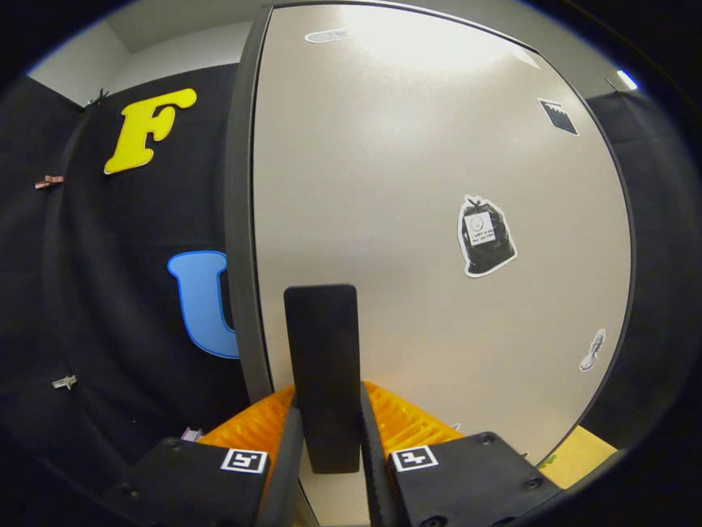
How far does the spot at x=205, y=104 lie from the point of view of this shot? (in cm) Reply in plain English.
From where the picture was taken, the spot at x=205, y=104 is about 55.6 cm away.
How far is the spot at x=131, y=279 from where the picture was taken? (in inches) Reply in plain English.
Seen from the camera, the spot at x=131, y=279 lies at a depth of 20.2 in.
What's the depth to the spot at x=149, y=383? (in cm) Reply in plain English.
The spot at x=149, y=383 sits 49.7 cm from the camera.
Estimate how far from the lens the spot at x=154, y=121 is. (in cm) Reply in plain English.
From the lens, the spot at x=154, y=121 is about 51.3 cm away.
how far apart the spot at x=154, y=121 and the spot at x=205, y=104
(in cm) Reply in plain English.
Taking depth into account, the spot at x=154, y=121 and the spot at x=205, y=104 are 17.3 cm apart.
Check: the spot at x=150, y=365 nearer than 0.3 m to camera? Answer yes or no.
No.
